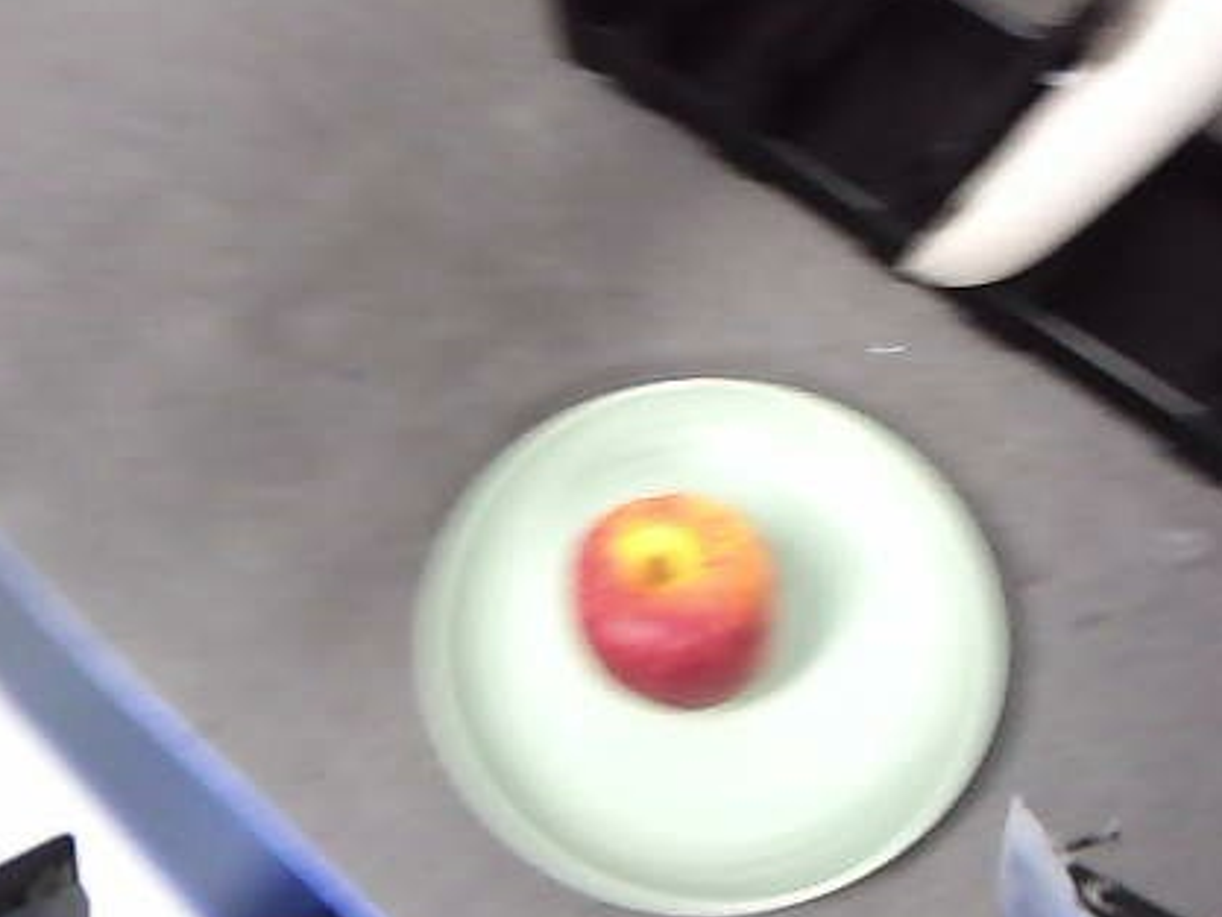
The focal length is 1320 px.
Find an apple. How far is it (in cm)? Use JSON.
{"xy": [675, 575], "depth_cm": 42.8}
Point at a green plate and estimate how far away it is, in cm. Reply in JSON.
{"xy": [766, 798], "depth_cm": 46.3}
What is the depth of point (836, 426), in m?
0.488
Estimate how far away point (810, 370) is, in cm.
52.0
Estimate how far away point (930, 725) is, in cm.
45.6
